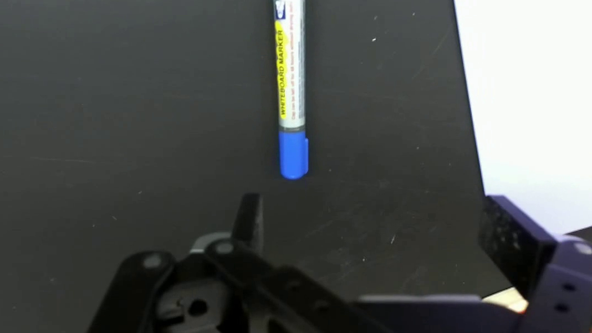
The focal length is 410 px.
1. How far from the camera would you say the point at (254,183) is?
30.1 cm
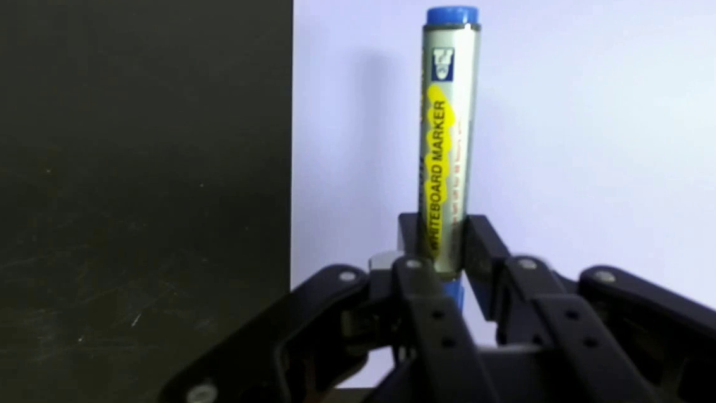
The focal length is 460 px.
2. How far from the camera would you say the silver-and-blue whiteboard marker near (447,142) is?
14.8 cm
